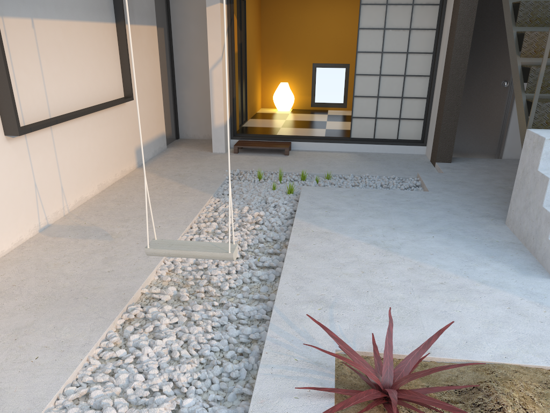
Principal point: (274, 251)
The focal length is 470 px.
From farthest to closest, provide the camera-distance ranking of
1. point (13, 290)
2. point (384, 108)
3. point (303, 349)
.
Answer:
1. point (384, 108)
2. point (13, 290)
3. point (303, 349)

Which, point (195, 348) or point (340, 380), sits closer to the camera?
point (340, 380)

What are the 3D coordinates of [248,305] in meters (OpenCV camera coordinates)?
(-0.15, 0.31, 2.67)

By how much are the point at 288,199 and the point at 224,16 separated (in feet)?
8.27

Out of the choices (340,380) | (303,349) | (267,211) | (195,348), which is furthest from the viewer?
(267,211)

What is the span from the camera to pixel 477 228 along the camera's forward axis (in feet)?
11.9

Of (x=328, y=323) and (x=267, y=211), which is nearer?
(x=328, y=323)

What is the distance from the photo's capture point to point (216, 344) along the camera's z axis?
93.1 inches

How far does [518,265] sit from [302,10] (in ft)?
21.9

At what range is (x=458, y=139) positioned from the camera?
5754 millimetres

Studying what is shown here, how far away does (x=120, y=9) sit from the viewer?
454 cm

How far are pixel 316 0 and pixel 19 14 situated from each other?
6.01 metres

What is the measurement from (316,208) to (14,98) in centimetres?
232

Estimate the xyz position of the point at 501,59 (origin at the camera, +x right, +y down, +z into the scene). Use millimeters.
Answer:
(2554, -2157, 5350)

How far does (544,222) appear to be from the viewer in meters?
3.03

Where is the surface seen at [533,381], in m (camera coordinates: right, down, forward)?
(1.09, 0.55, 2.00)

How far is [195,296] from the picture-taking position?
9.39 feet

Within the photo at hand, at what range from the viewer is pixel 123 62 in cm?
474

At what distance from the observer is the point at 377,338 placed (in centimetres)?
229

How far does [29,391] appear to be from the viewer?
2009mm

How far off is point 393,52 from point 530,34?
2.35m

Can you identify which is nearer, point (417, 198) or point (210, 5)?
point (417, 198)

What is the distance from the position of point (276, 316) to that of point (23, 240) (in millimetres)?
2107
